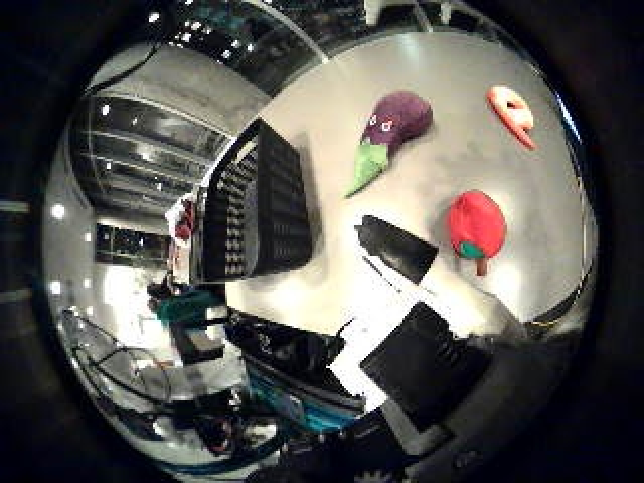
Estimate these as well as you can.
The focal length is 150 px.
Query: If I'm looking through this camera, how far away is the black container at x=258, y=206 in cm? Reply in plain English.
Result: The black container at x=258, y=206 appears at a camera distance of 21.0 cm.
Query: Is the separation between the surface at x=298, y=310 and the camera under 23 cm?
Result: No.
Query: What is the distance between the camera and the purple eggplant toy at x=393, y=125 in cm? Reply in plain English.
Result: Judging by eye, the purple eggplant toy at x=393, y=125 is 18.3 cm from the camera.
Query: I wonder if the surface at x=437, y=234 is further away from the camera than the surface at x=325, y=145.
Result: No.
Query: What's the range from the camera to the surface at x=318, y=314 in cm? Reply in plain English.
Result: From the lens, the surface at x=318, y=314 is about 28.3 cm away.
